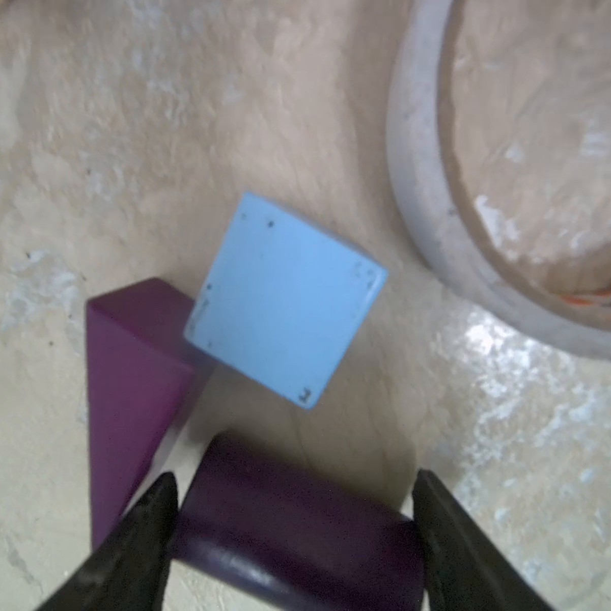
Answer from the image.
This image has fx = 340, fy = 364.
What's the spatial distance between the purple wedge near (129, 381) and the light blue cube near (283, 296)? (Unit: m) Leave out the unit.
0.037
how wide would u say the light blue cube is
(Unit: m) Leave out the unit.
0.030
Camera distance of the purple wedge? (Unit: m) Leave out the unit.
0.071
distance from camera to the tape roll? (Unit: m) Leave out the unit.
0.079
